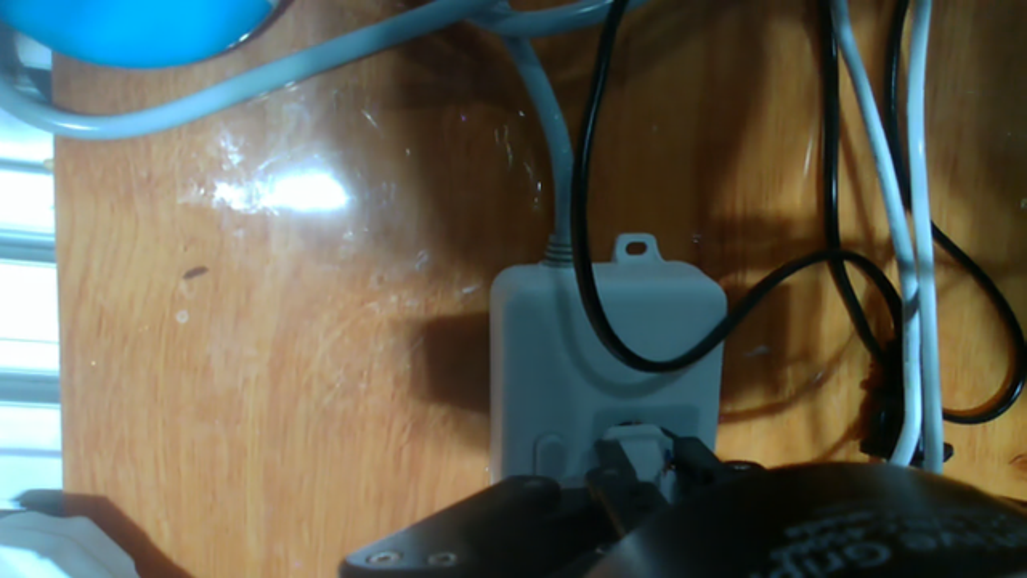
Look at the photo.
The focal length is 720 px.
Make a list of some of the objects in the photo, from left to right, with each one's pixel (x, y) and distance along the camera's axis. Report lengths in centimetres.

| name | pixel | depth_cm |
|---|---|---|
| white cable | [169, 118] | 20.6 |
| white cable | [527, 63] | 22.1 |
| white power strip | [557, 390] | 18.6 |
| black cable | [828, 58] | 23.9 |
| black plug | [884, 405] | 27.3 |
| white cable | [933, 426] | 25.9 |

